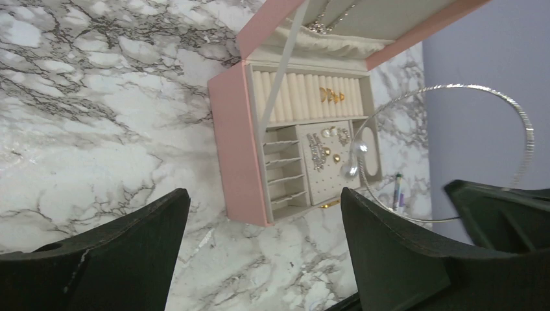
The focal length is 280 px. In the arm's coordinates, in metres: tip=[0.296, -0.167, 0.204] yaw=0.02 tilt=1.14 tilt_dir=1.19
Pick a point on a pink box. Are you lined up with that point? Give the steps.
Pink box: at (394, 23)
Where the gripper would land if it went straight down: (151, 193)
Error right in the picture: about 0.213 m
Error up in the picture: about 0.199 m
Picture right, in the arm's axes = (cos(yaw), sin(yaw)) = (cos(0.02), sin(0.02)) = (1.000, 0.020)
Picture up, in the arm's axes = (-sin(yaw), cos(yaw)) = (-0.020, 1.000)
Move = error right * picture right + error up * picture up = 0.213 * (1.000, 0.020) + 0.199 * (-0.020, 1.000) = (0.209, 0.203) m
Target = tip + move = (0.296, -0.167) + (0.209, 0.203) = (0.505, 0.036) m
Distance to move = sqrt(0.209^2 + 0.203^2) = 0.291 m
Lined up (within 0.02 m)? 0.291 >= 0.02, so no
